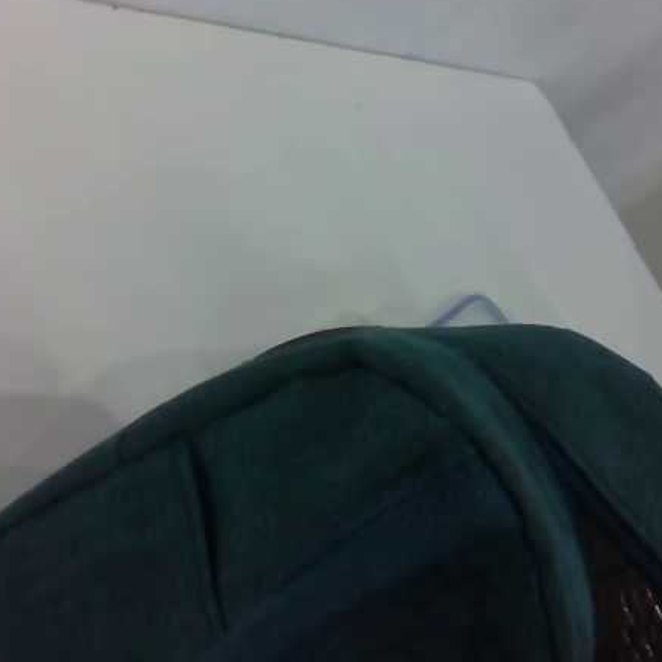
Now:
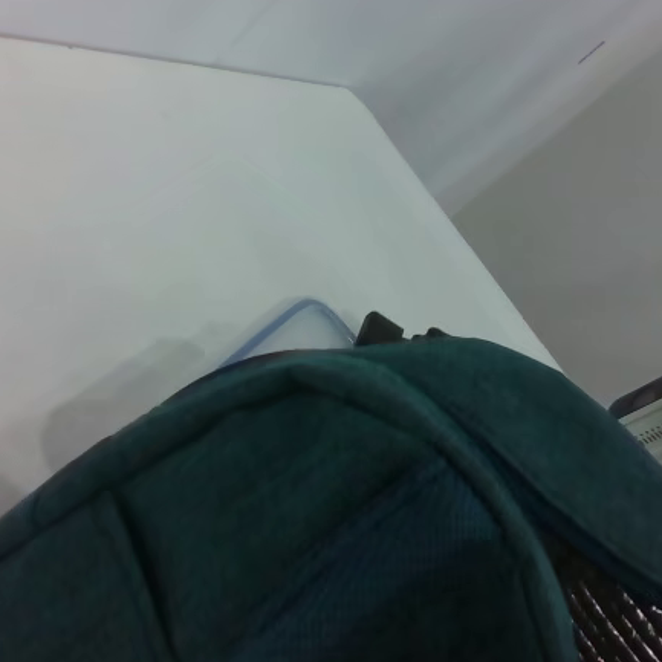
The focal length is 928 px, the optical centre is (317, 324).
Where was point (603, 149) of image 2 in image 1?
out of view
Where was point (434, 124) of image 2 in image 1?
[616, 120]
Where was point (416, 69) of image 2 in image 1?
[606, 66]
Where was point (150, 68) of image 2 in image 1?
[350, 58]
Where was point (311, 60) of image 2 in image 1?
[501, 54]
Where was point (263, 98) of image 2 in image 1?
[451, 90]
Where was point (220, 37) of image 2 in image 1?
[419, 31]
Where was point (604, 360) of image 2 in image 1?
out of view
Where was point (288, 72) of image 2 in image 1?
[477, 65]
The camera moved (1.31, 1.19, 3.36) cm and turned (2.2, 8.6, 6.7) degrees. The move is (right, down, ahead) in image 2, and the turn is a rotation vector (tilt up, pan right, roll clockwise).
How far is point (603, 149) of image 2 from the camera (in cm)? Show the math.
In image 1: out of view, so can't triangulate
Estimated depth ≈ 156.2 cm
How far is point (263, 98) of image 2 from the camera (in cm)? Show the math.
In image 1: (451, 90)
Lens distortion: small
Without the rotation = (451, 90) rotated by (-2.2, -8.6, -6.7) degrees = (285, 124)
Shift in y = 124 − 98 = 26 px
Pixels from centre = 124 − 324 = -200 px
Depth = (focal length × move down − pixels from centre × move ahead) / shift = (928 × 1.19 − (-200) × 3.36) / 26 = (1104.32 − (-672)) / 26 = 1776.32 / 26 = 68.3 cm
